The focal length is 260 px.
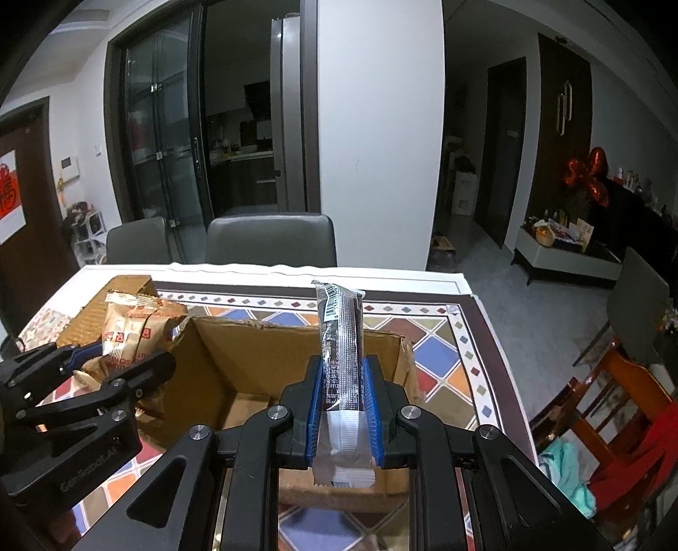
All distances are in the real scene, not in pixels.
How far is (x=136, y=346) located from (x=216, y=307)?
416 millimetres

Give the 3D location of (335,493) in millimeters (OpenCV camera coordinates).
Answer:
(-4, 120, 122)

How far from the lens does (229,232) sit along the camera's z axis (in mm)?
653

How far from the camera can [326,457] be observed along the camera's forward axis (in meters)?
0.088

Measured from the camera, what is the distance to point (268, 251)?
65.4 centimetres

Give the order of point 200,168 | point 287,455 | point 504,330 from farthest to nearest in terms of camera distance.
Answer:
point 504,330 → point 200,168 → point 287,455

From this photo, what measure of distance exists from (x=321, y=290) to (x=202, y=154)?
1587 millimetres

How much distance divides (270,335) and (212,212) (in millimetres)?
1513

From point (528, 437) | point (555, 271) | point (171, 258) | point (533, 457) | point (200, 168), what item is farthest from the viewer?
point (555, 271)

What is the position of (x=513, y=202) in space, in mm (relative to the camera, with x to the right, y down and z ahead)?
(1662, -871, 2044)

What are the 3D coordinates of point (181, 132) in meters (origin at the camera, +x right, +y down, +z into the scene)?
(-0.995, -0.986, 1.160)

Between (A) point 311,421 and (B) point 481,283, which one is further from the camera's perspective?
(B) point 481,283

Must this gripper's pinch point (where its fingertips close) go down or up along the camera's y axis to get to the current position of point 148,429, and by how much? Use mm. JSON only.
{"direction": "down", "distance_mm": 86}

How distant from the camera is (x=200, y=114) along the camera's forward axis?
108.9cm

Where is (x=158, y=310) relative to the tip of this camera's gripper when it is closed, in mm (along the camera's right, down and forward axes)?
(-119, -24, 8)

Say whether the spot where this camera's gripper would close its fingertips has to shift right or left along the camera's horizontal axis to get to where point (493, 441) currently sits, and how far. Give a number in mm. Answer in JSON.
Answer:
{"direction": "right", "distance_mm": 42}

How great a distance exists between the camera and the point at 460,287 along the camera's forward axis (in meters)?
0.559

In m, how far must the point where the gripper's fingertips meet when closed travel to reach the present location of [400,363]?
0.129

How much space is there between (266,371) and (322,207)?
113.9cm

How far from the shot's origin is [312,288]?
21.92 inches

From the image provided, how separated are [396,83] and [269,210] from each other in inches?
94.05

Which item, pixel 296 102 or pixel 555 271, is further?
pixel 555 271

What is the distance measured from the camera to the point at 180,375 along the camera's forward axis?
225mm

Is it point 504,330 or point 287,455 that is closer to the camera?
point 287,455

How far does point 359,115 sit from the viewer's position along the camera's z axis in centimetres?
100.4

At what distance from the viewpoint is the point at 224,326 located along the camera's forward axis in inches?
9.90

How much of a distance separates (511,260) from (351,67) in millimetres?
2138
